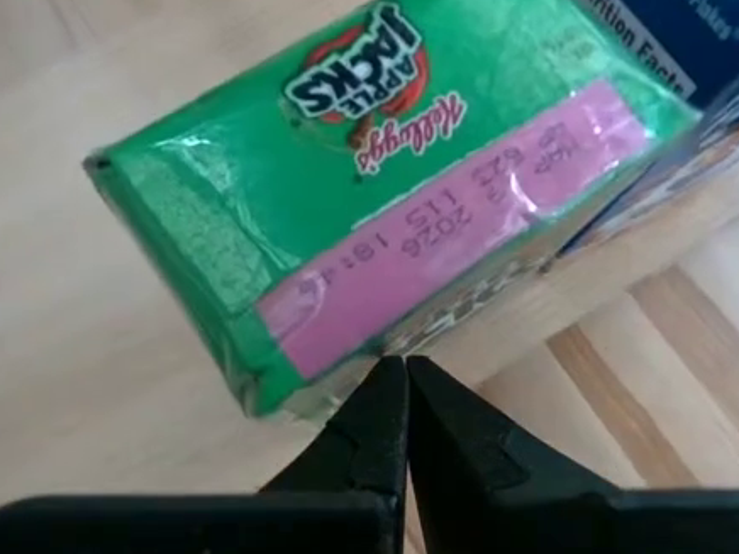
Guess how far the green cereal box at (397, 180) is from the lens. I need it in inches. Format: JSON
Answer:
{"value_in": 2.9}
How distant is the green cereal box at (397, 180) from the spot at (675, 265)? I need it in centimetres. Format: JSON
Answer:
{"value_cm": 21.4}
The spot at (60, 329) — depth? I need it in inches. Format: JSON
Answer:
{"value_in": 7.6}
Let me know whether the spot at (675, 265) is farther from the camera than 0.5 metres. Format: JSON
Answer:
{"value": false}
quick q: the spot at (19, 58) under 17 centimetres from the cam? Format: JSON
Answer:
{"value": false}
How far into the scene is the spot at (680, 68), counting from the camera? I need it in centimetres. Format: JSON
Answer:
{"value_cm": 9.8}
